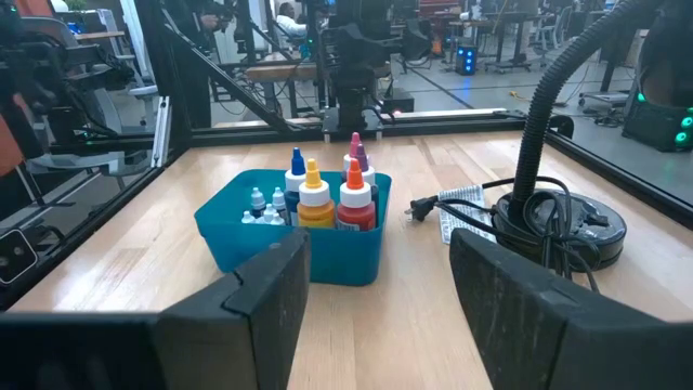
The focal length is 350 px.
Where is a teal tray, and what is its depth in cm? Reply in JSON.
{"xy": [344, 250], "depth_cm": 29.9}
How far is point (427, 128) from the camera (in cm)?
74.5
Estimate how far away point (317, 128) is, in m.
0.74
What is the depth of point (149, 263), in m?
0.38
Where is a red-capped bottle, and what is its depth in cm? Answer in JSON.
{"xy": [357, 206], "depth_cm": 29.5}
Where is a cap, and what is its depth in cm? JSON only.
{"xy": [314, 190], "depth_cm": 29.7}
